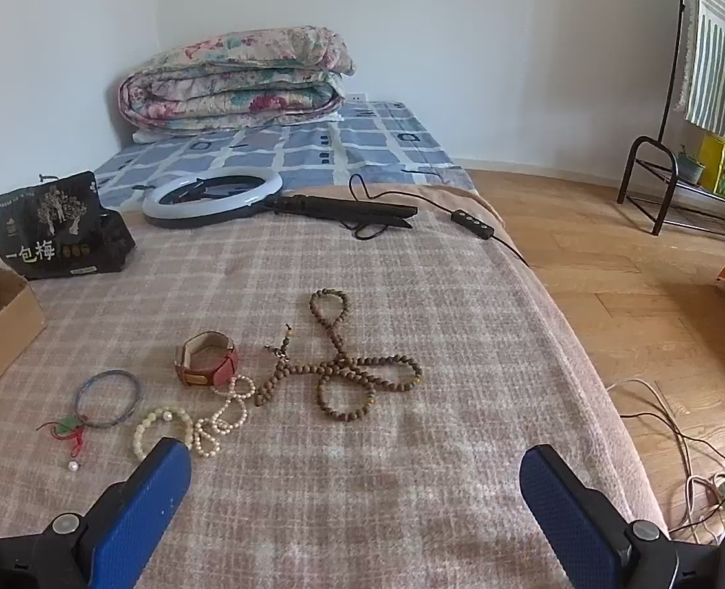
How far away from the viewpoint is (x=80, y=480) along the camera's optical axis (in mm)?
234

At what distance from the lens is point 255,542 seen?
0.218 metres

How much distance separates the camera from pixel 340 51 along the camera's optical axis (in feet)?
3.444

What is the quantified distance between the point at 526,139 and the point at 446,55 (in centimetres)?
55.3

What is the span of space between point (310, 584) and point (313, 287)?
0.309m

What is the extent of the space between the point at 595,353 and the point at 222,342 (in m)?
0.847

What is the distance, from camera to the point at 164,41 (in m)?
1.284

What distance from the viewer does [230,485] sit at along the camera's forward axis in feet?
0.824

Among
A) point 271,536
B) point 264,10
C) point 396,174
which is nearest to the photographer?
point 271,536

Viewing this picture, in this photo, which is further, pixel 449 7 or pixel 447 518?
pixel 449 7

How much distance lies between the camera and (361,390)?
32.6 cm

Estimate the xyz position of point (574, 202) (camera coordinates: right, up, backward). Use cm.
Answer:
(94.3, 42.7, -156.4)

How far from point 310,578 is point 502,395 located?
8.52 inches

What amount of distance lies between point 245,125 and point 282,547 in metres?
1.204

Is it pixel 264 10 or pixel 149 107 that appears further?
pixel 264 10

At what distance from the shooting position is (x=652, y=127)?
156.7 centimetres

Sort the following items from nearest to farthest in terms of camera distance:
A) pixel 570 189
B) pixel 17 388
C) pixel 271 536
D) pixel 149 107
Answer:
pixel 271 536, pixel 17 388, pixel 149 107, pixel 570 189

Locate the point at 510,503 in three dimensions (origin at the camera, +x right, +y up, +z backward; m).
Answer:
(0.107, -0.147, -0.241)

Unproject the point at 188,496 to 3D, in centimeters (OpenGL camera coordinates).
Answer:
(-12.5, -14.3, -23.8)

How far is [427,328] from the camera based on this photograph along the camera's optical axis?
1.271 ft

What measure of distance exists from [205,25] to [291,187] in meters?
1.195

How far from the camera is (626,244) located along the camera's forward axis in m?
1.291
